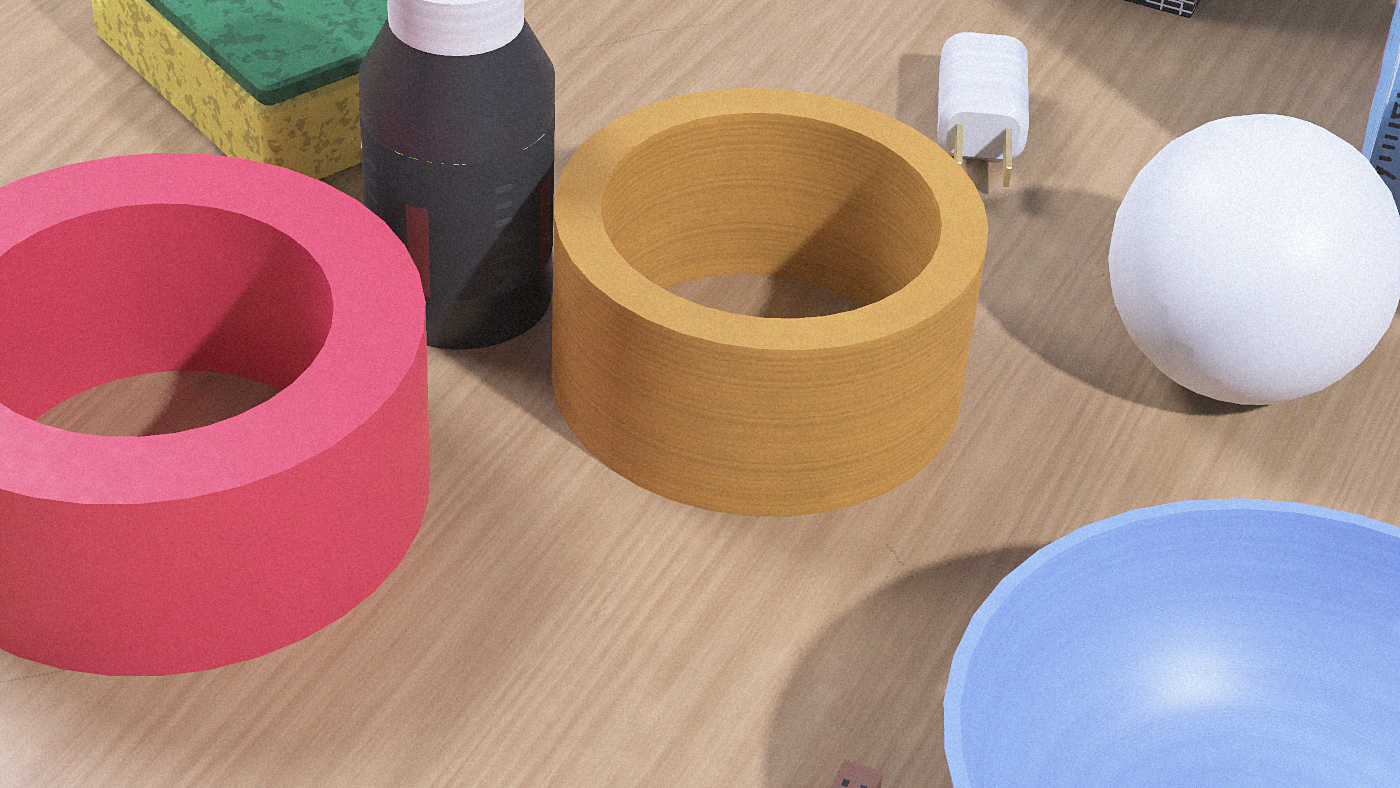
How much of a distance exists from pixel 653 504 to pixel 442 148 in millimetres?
91

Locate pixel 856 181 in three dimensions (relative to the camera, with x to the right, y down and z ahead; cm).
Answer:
(3.7, -5.0, 57.0)

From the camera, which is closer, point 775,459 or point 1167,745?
point 1167,745

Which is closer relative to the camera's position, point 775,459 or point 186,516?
point 186,516

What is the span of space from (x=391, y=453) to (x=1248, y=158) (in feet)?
0.651

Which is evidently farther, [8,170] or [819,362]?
[8,170]

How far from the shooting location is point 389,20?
1.739 feet

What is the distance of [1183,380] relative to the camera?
551 mm

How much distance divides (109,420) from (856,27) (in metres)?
0.252

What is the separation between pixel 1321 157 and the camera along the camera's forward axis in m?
0.532

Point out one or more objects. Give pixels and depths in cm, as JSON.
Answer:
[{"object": "ball", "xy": [1256, 259], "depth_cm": 52.4}, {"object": "charger", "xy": [983, 98], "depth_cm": 62.7}]

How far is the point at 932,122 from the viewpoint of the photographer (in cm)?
65.1

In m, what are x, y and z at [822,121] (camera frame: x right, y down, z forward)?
(0.029, -0.064, 0.564)

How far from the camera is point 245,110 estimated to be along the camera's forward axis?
599 millimetres

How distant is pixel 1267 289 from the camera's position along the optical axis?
0.525 m

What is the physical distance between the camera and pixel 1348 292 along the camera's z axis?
527mm

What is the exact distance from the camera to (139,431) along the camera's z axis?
0.542 metres

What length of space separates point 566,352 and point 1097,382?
129mm
